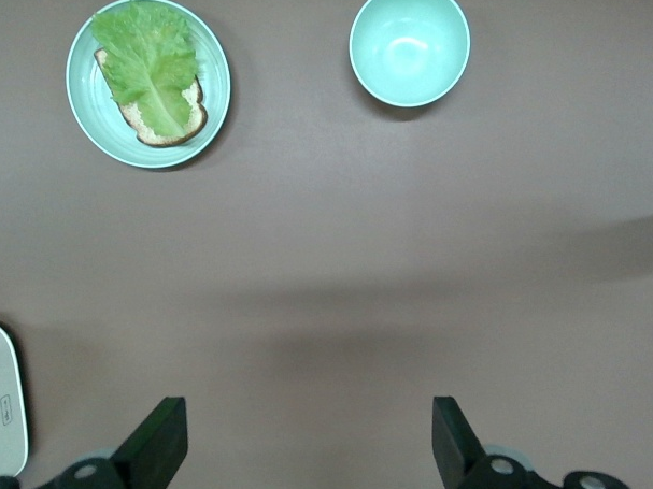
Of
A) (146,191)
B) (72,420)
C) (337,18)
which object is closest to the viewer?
(337,18)

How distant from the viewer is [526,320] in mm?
553

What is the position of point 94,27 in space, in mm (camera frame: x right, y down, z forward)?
(-270, -253, 490)

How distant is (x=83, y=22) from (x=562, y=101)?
61.2cm

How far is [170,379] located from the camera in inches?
22.92

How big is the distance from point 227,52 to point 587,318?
58.8 centimetres

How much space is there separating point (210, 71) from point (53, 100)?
210mm

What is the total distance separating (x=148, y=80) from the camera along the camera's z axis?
0.499m

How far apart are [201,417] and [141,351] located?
125mm

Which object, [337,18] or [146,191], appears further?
[146,191]

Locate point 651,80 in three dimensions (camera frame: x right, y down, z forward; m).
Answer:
(0.407, -0.206, 0.511)

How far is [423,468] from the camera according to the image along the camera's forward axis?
58.4cm

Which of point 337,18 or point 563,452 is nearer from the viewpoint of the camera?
point 337,18

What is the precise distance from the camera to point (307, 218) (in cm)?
54.8

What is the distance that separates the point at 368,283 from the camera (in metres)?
0.555

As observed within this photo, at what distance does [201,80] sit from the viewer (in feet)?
1.726

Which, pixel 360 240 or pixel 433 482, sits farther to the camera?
pixel 433 482

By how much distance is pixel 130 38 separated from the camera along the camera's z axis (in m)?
0.497

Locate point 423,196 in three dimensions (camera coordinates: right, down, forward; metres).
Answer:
(0.126, -0.063, 0.539)

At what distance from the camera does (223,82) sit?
0.519m

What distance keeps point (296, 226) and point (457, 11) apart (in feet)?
1.027

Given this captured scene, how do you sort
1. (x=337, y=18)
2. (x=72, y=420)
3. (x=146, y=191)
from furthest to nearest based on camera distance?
(x=72, y=420)
(x=146, y=191)
(x=337, y=18)

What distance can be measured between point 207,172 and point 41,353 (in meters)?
0.347
